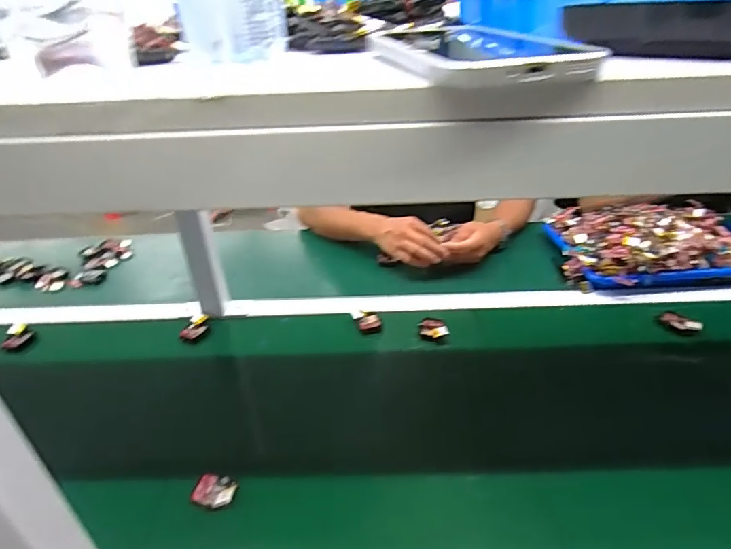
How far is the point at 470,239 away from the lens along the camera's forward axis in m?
0.819

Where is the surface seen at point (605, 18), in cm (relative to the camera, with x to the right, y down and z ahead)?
(13.6, -14.6, 25.7)

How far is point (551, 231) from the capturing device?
89.9cm

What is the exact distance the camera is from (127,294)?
3.043 ft

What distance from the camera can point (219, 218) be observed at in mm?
2681

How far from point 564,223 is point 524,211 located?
12.0 centimetres

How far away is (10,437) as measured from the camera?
12.56 inches

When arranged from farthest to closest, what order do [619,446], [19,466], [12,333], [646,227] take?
[619,446], [646,227], [12,333], [19,466]

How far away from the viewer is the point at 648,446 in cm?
117.0

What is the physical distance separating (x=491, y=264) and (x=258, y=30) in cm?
68.7

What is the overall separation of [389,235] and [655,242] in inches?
18.15

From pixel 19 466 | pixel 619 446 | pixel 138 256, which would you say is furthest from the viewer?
pixel 619 446

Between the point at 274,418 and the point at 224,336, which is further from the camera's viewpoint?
the point at 274,418

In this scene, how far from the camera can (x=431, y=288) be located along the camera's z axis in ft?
2.843

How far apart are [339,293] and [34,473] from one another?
0.613 metres

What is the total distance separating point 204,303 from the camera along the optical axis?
2.423 ft

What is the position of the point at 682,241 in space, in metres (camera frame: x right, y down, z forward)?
(0.537, -0.056, 0.768)

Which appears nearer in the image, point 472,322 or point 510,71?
point 510,71

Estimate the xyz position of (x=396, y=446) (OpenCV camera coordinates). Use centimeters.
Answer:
(6.0, 33.6, 88.5)

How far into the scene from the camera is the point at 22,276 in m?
0.897

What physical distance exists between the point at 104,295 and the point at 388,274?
0.564 meters

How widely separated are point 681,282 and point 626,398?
52.7 centimetres

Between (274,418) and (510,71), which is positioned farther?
(274,418)
